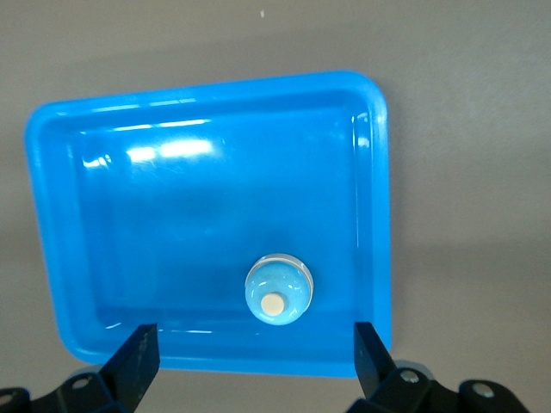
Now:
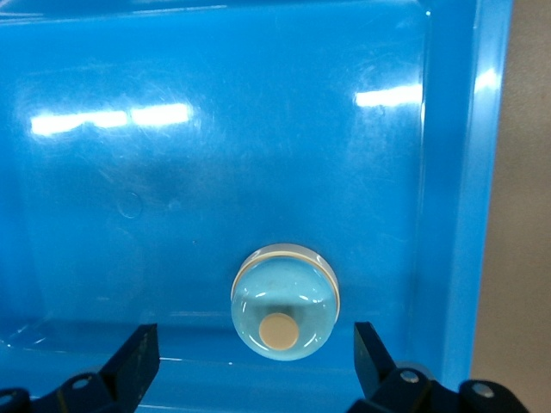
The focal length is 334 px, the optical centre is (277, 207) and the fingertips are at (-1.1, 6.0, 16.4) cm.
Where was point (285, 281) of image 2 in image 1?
[277, 275]
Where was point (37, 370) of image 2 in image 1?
[116, 340]
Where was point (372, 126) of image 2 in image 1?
[327, 177]
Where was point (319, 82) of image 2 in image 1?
[294, 152]
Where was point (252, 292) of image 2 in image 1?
[257, 282]
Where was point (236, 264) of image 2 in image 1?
[248, 267]
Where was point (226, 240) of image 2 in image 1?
[242, 251]
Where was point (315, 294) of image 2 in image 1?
[296, 284]
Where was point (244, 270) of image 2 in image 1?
[253, 269]
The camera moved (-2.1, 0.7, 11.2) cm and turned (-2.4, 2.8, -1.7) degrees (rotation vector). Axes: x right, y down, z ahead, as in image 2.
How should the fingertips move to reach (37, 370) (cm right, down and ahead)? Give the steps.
In image 1: (116, 340)
Lens distortion: small
With the camera's turn undone = (116, 340) rotated by (2.4, -2.8, 1.7) degrees = (94, 322)
Parallax in x = 94 - 37 = 57 px
Pixels from centre = 94 - 277 = -183 px
Depth = (focal length · move right - pixels from centre · move ahead) / parallax = (334 · (-2.1) - (-183) · 11.2) / 57 = (-701.4 - (-2049.6)) / 57 = 1348.2 / 57 = 23.7 cm
Right of the camera ≈ -17.2 cm
Down from the camera ≈ 11.7 cm
From the fingertips = (right, down, depth) - fingertips = (-17.2, 11.7, 23.7) - (-1.1, 6.0, 16.4) = (-16.1, 5.7, 7.3) cm
Between the fingers? no
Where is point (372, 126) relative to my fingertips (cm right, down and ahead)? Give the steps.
In image 1: (327, 177)
Lens distortion: small
With the camera's turn undone = (327, 177) rotated by (2.4, -2.8, 1.7) degrees = (312, 164)
Parallax in x = 312 - 372 = -60 px
Pixels from centre = 312 - 277 = 35 px
Depth = (focal length · move right - pixels from centre · move ahead) / parallax = (334 · (-2.1) - 35 · 11.2) / (-60) = (-701.4 - 392) / (-60) = -1093.4 / (-60) = 18.2 cm
Right of the camera = (x - centre x) · depth / focal length = (372 - 277) · 18.2 / 334 = 5.2 cm
Down from the camera = (y - centre y) · depth / focal length = (126 - 207) · 18.2 / 334 = -4.4 cm
From the fingertips = (right, down, depth) - fingertips = (5.2, -4.4, 18.2) - (-1.1, 6.0, 16.4) = (6.3, -10.4, 1.8) cm
Between the fingers? no
